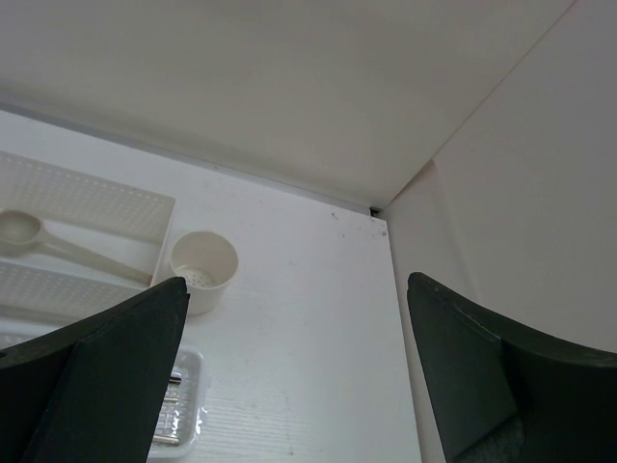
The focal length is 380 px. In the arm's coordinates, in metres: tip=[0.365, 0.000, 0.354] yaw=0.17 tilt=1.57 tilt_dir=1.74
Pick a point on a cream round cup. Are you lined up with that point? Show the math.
Cream round cup: at (203, 271)
Spot straight below the gripper: (179, 444)
Gap right in the image ~ -0.012 m (measured parallel to the ground, though from here the point appears right of the landing spot)
Gap up in the image ~ 0.193 m
Image right, in the arm's axes = (cos(yaw), sin(yaw)) = (cos(0.17), sin(0.17)) = (0.986, 0.169)
Image up, in the arm's axes = (-sin(yaw), cos(yaw)) = (-0.169, 0.986)
Move = gap right * image right + gap up * image up = -0.012 * (0.986, 0.169) + 0.193 * (-0.169, 0.986) = (-0.044, 0.188) m
New position = tip + move = (0.365, 0.000) + (-0.044, 0.188) = (0.321, 0.188) m
Length of the move = sqrt((-0.044)**2 + 0.188**2) = 0.193 m
Lined up (within 0.02 m)? 0.193 >= 0.02, so no
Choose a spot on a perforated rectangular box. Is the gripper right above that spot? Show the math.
Perforated rectangular box: at (92, 198)
Spot straight below the gripper: (179, 444)
Gap right in the image ~ -0.153 m
Gap up in the image ~ 0.226 m
Image right, in the arm's axes = (cos(yaw), sin(yaw)) = (cos(0.17), sin(0.17)) = (0.986, 0.169)
Image up, in the arm's axes = (-sin(yaw), cos(yaw)) = (-0.169, 0.986)
Move = gap right * image right + gap up * image up = -0.153 * (0.986, 0.169) + 0.226 * (-0.169, 0.986) = (-0.189, 0.197) m
New position = tip + move = (0.365, 0.000) + (-0.189, 0.197) = (0.176, 0.197) m
Length of the move = sqrt((-0.189)**2 + 0.197**2) = 0.273 m
Lined up (within 0.02 m)? 0.273 >= 0.02, so no
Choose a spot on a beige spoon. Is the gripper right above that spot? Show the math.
Beige spoon: at (21, 231)
Spot straight below the gripper: (179, 444)
Gap right in the image ~ -0.216 m
Gap up in the image ~ 0.192 m
Image right, in the arm's axes = (cos(yaw), sin(yaw)) = (cos(0.17), sin(0.17)) = (0.986, 0.169)
Image up, in the arm's axes = (-sin(yaw), cos(yaw)) = (-0.169, 0.986)
Move = gap right * image right + gap up * image up = -0.216 * (0.986, 0.169) + 0.192 * (-0.169, 0.986) = (-0.245, 0.153) m
New position = tip + move = (0.365, 0.000) + (-0.245, 0.153) = (0.120, 0.153) m
Length of the move = sqrt((-0.245)**2 + 0.153**2) = 0.289 m
Lined up (within 0.02 m)? 0.289 >= 0.02, so no
